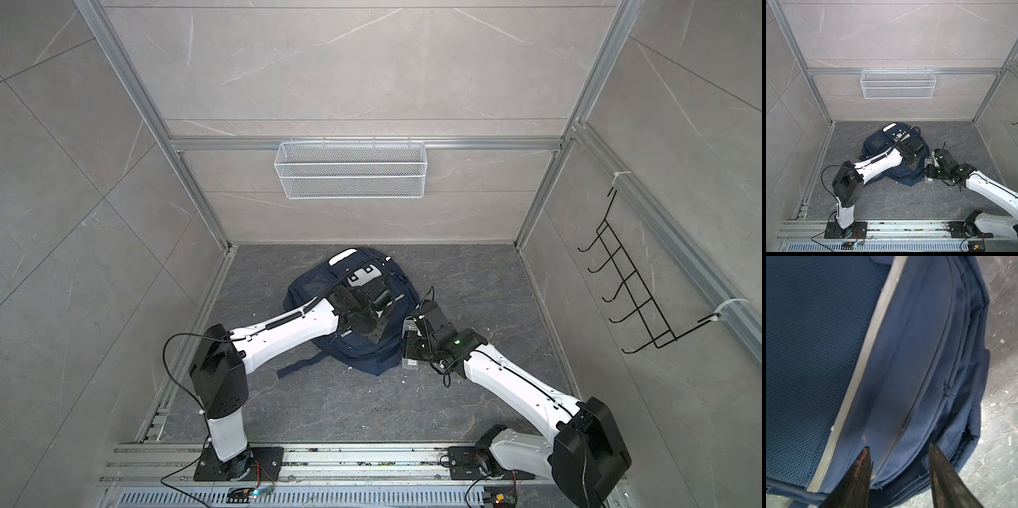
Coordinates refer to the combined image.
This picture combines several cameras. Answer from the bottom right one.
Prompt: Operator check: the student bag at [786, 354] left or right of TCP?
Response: Left.

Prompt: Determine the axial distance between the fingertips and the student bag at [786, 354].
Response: 2 inches.

